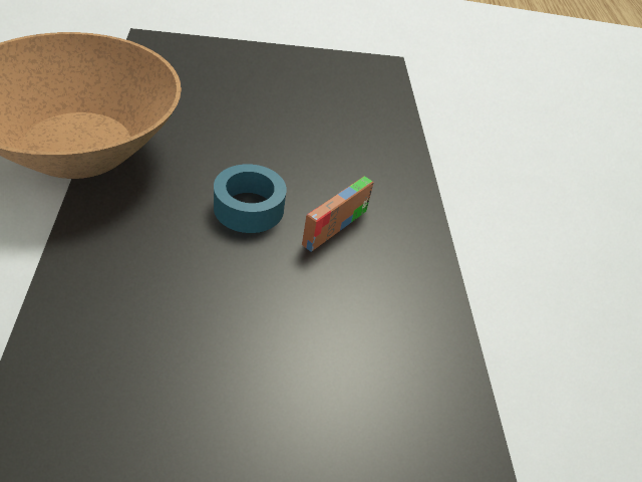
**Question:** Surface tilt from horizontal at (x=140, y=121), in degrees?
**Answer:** 49

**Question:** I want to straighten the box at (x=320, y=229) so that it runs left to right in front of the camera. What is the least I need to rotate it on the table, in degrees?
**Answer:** 49

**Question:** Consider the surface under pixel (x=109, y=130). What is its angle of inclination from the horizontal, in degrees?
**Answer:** 0

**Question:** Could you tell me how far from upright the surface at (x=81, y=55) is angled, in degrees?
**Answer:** 35

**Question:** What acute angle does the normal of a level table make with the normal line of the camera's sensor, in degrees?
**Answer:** 45

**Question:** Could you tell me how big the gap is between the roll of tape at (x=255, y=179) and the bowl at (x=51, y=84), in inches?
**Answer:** 1.9

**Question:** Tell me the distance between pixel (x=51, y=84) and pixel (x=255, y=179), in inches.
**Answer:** 6.8

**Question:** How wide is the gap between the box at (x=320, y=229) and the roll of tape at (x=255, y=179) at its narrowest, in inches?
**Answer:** 1.0

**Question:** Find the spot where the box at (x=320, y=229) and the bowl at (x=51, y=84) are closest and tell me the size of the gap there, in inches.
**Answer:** 4.3

